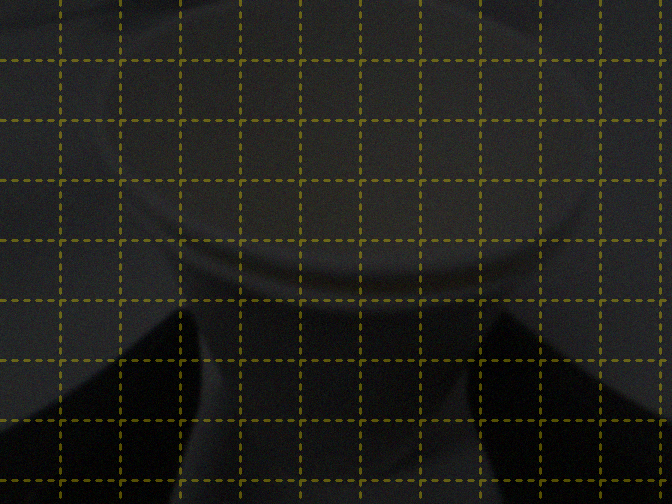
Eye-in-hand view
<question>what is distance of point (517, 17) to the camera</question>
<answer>About 31.1 cm.</answer>
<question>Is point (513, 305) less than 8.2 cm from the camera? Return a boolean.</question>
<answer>False</answer>
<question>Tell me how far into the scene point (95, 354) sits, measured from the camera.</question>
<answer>I'd say 14.6 cm.</answer>
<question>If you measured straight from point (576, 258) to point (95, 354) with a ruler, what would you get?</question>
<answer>roughly 15.2 cm</answer>
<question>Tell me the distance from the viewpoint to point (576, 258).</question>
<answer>It's about 17.2 cm away.</answer>
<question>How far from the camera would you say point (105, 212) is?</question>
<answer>Around 18.8 cm.</answer>
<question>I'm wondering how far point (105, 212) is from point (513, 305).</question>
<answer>roughly 14.4 cm</answer>
